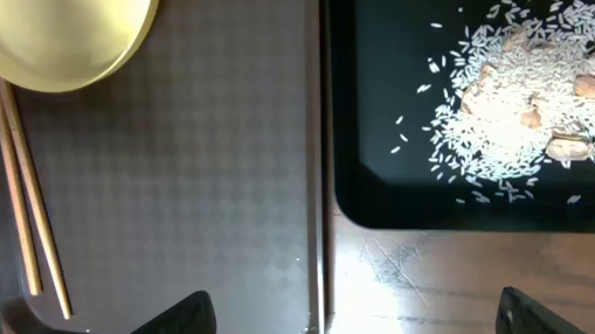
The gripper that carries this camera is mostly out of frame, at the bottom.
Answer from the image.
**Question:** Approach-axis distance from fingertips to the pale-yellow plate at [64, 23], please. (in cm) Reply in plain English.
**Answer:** Ignoring sideways offset, the pale-yellow plate is ahead of the fingertips along the approach axis by 24.5 centimeters.

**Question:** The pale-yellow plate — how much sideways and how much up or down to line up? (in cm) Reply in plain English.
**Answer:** Aligning the claw with the pale-yellow plate in the tool frame takes 22.3 centimeters left and 6.3 centimeters up.

